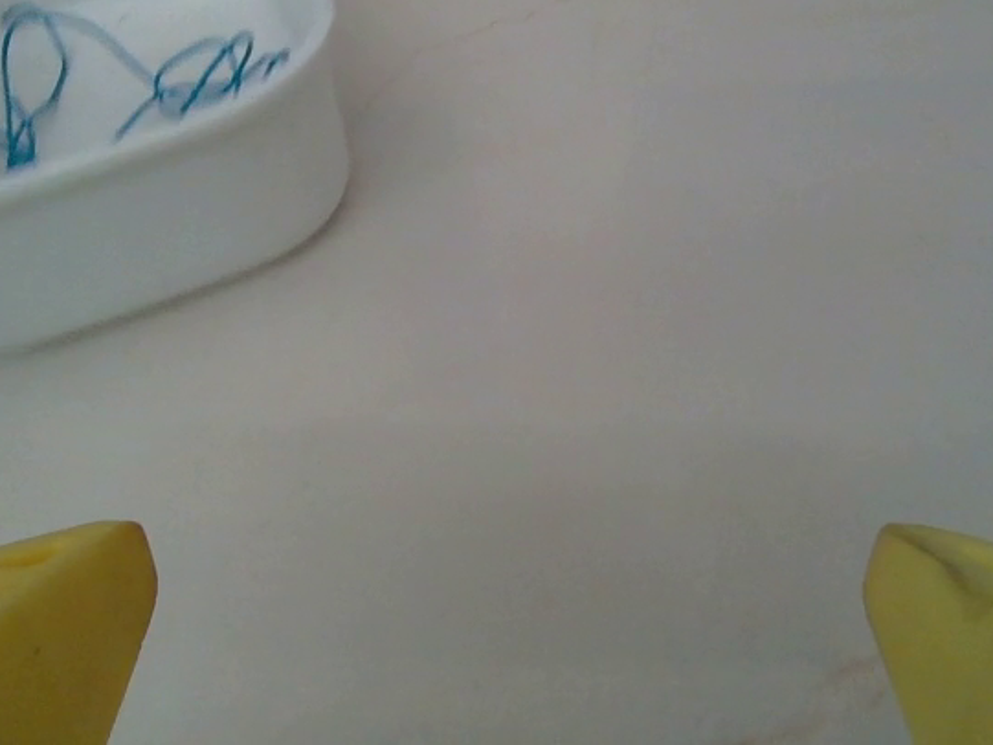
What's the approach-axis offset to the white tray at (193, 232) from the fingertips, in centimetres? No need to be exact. Approx. 12 cm.
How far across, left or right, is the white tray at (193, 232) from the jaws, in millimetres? Roughly 89 mm left for the white tray at (193, 232).
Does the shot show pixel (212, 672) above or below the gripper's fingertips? Pixel (212, 672) appears below the gripper's fingertips in the shot.
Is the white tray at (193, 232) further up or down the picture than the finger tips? The white tray at (193, 232) is further up in the picture.
